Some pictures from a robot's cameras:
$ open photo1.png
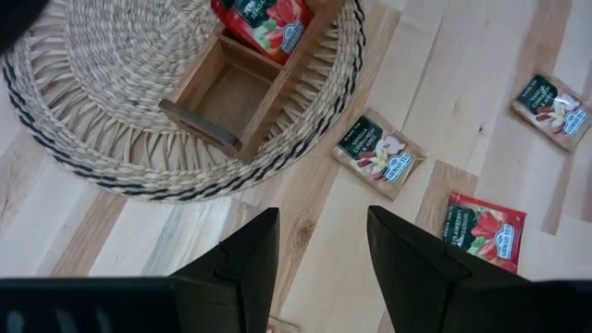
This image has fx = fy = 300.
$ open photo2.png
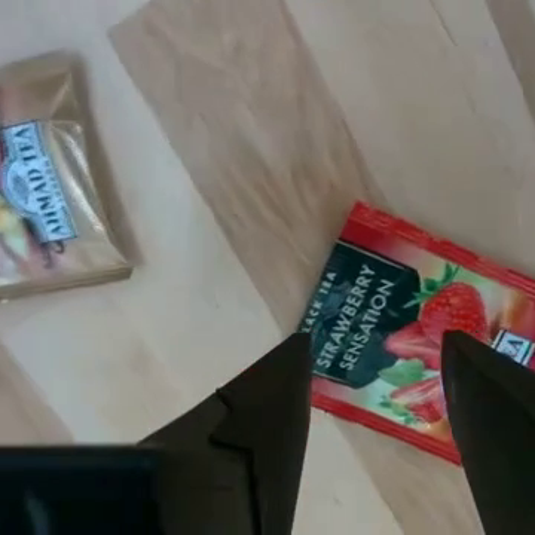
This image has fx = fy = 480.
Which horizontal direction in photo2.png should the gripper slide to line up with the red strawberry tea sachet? Right
